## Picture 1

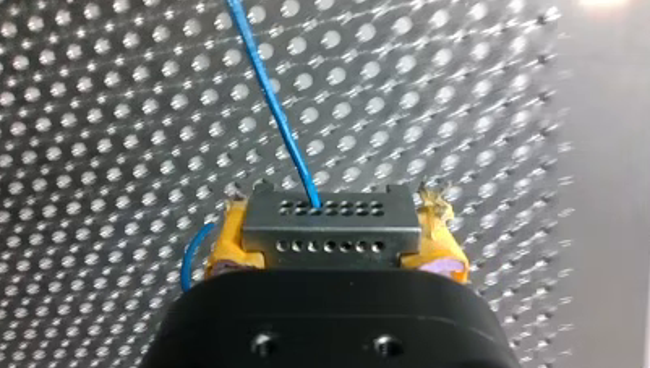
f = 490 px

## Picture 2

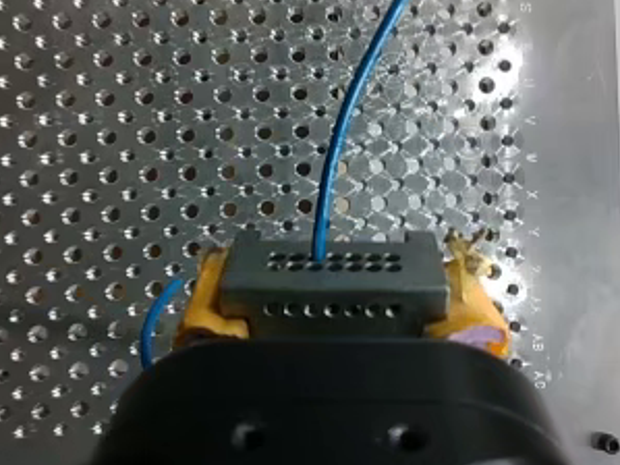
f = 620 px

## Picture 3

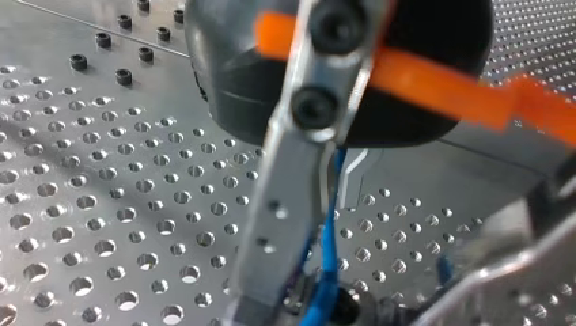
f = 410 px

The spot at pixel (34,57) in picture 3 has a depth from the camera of 10.3 inches.
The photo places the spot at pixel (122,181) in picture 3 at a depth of 8.5 inches.
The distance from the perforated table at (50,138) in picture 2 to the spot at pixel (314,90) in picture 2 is 5.6 inches.
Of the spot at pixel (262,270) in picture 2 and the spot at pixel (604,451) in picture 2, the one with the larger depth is the spot at pixel (604,451) in picture 2.
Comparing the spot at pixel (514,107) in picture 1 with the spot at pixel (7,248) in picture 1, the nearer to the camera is the spot at pixel (514,107) in picture 1.
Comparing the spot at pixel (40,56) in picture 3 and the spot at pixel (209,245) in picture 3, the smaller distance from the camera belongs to the spot at pixel (209,245) in picture 3.
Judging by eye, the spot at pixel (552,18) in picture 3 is 20.9 inches from the camera.
